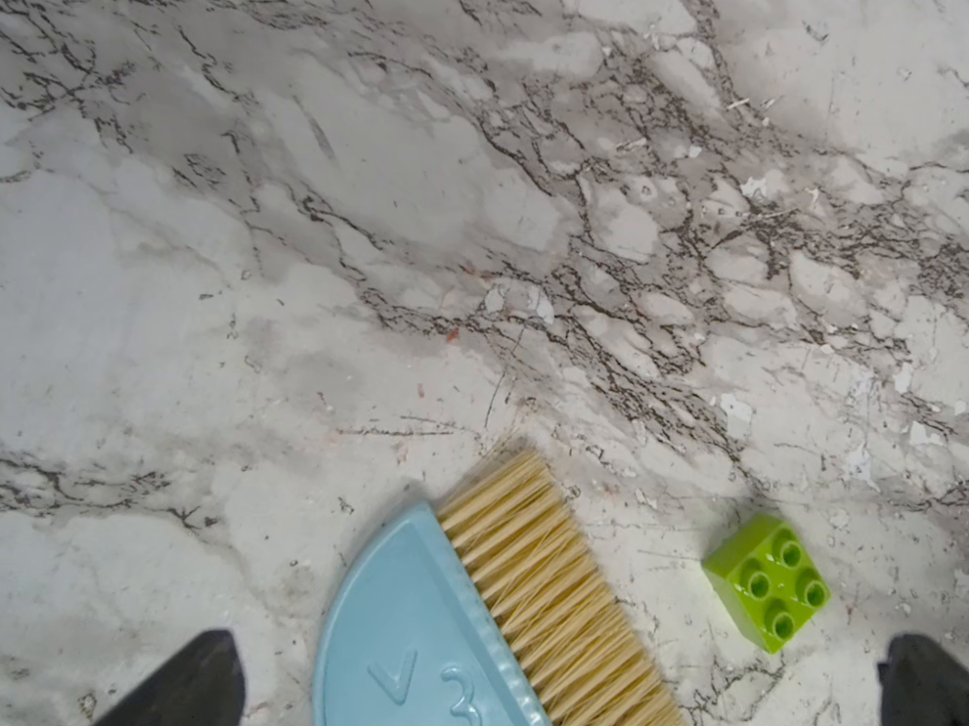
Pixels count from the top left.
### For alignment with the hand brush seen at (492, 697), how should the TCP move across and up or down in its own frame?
2.1 centimetres to the left and 12.6 centimetres down

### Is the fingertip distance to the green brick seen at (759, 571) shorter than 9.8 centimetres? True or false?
false

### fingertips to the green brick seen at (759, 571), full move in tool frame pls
7.2 centimetres to the right, 10.0 centimetres down and 10.3 centimetres forward

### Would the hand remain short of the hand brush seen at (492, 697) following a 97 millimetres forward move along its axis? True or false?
false

